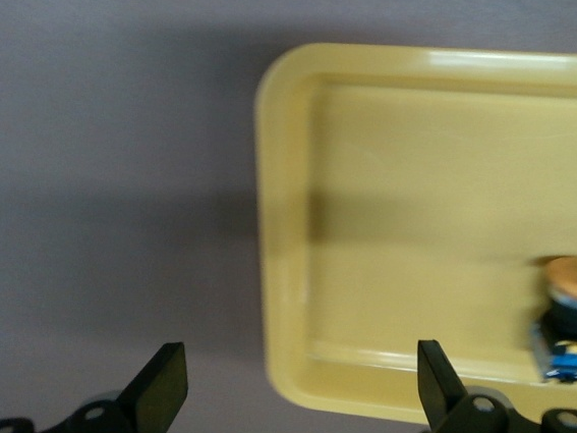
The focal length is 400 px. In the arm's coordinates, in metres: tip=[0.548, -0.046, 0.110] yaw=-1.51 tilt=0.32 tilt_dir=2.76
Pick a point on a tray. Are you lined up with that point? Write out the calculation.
Tray: pixel (428, 194)
Spot straight below the gripper: (333, 225)
Gap right in the image ≈ 0.062 m
Gap up in the image ≈ 0.025 m
Image right, in the arm's axes = (cos(yaw), sin(yaw)) = (cos(-1.51), sin(-1.51)) = (0.061, -0.998)
Image up, in the arm's axes = (-sin(yaw), cos(yaw)) = (0.998, 0.061)
Move = gap right · image right + gap up · image up = 0.062 · (0.061, -0.998) + 0.025 · (0.998, 0.061) = (0.029, -0.060) m
New position = tip + move = (0.548, -0.046) + (0.029, -0.060) = (0.577, -0.106) m
Length of the move = √(0.029² + (-0.060)²) = 0.067 m
Lined up (within 0.02 m)? 0.067 ≥ 0.02, so no
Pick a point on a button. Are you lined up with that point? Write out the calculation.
Button: pixel (575, 314)
Spot straight below the gripper: (333, 225)
Gap right in the image ≈ 0.152 m
Gap up in the image ≈ -0.038 m
Image right, in the arm's axes = (cos(yaw), sin(yaw)) = (cos(-1.51), sin(-1.51)) = (0.061, -0.998)
Image up, in the arm's axes = (-sin(yaw), cos(yaw)) = (0.998, 0.061)
Move = gap right · image right + gap up · image up = 0.152 · (0.061, -0.998) + (-0.038) · (0.998, 0.061) = (-0.029, -0.154) m
New position = tip + move = (0.548, -0.046) + (-0.029, -0.154) = (0.519, -0.200) m
Length of the move = √((-0.029)² + (-0.154)²) = 0.157 m
Lined up (within 0.02 m)? 0.157 ≥ 0.02, so no
